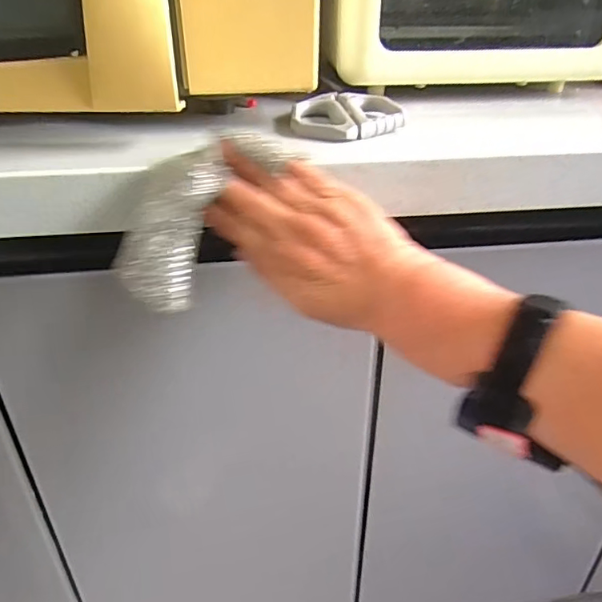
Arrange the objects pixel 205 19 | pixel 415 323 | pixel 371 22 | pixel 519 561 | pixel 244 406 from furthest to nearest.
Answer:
pixel 519 561
pixel 244 406
pixel 371 22
pixel 205 19
pixel 415 323

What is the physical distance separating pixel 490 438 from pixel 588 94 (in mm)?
421

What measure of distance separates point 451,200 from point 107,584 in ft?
2.366

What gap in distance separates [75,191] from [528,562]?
0.955 m

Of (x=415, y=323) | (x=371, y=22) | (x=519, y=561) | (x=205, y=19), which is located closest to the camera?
(x=415, y=323)

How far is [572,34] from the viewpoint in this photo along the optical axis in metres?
0.536

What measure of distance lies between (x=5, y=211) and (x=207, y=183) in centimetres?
14.2

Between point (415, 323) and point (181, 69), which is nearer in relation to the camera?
point (415, 323)

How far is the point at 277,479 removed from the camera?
822mm

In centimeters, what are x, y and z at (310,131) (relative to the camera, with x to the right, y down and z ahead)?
(0.7, -13.0, 40.8)

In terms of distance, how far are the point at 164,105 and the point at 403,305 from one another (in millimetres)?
209

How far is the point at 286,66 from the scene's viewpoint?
0.405 metres

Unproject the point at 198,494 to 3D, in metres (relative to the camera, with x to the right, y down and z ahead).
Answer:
(-0.155, 0.293, 0.808)

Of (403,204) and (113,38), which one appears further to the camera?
(403,204)

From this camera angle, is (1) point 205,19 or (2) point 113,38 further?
(1) point 205,19

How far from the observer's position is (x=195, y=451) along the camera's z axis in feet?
2.610

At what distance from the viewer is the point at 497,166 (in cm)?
38.5

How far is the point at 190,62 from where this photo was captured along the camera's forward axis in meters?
0.390

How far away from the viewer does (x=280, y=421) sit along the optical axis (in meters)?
0.800

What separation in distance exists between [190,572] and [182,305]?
0.634 metres

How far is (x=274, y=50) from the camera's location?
0.397 metres

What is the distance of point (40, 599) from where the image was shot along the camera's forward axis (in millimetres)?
848

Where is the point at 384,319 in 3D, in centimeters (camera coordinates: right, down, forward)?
(5.2, 1.1, 33.0)
